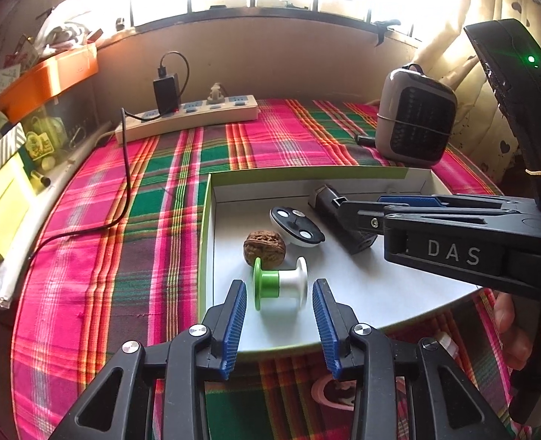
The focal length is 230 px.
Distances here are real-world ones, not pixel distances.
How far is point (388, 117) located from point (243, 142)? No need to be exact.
20 centimeters

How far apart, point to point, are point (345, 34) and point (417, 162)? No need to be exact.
37 centimeters

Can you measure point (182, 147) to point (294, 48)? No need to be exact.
35 centimeters

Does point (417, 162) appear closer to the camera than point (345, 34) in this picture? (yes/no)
Yes

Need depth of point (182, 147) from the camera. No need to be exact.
30 centimeters

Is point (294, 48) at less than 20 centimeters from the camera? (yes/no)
No

